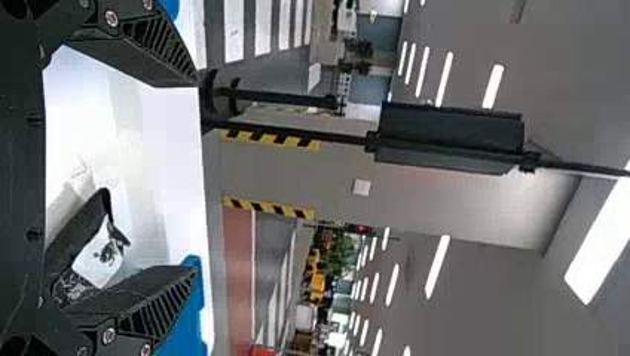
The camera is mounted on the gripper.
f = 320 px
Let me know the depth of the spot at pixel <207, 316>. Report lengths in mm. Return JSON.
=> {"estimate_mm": 761}
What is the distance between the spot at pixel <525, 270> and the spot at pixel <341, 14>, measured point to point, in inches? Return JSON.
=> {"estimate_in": 313.5}
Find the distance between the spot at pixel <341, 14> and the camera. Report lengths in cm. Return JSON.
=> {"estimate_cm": 870.9}
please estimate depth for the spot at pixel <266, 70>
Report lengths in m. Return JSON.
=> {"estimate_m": 3.580}
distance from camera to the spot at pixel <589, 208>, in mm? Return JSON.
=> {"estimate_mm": 2206}
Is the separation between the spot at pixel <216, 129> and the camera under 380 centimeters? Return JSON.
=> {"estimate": true}
